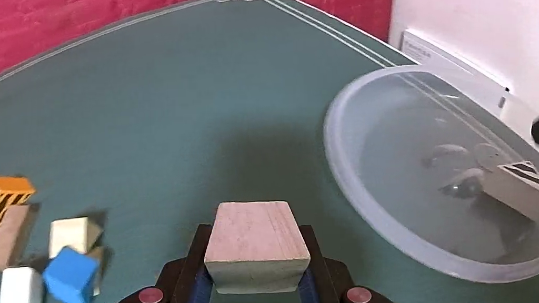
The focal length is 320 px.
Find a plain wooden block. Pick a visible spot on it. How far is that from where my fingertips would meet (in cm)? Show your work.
Where the fingertips would meet: at (257, 233), depth: about 13.1 cm
Plain wooden block: at (257, 251), depth: about 9.4 cm
Ahead = object depth - fingertip depth = 9.4 - 13.1 = -3.7 cm
Right of the fingertips: about 0.0 cm
Down from the fingertips: about -0.4 cm
Total distance = sqrt(ahead^2 + right^2 + down^2) = sqrt((-3.7)^2 + 0.0^2 + (-0.4)^2) = 3.7 cm
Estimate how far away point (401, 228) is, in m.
0.163
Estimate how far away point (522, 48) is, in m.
0.584
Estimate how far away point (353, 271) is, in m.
0.183
